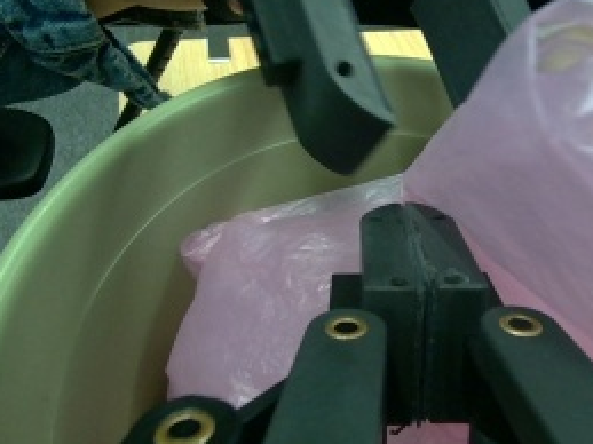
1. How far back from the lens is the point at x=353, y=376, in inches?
2.4in
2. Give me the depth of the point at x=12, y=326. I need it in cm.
12.2cm
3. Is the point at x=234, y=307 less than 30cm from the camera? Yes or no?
yes
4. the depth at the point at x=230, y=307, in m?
0.148m
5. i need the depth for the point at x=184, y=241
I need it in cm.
18.3cm
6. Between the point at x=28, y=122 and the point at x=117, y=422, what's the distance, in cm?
32.0cm
